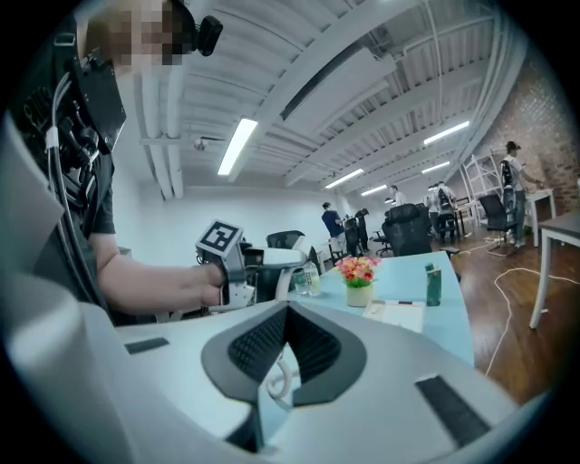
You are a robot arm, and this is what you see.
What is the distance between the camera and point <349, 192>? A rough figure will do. 209 inches
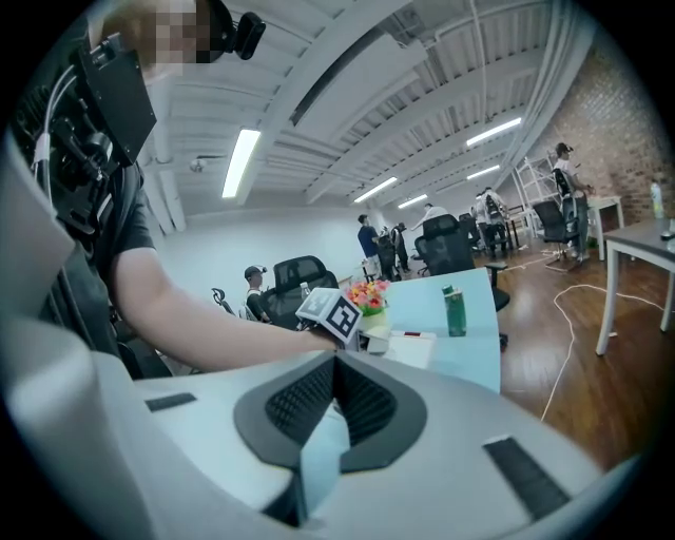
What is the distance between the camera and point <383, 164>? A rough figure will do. 143 inches
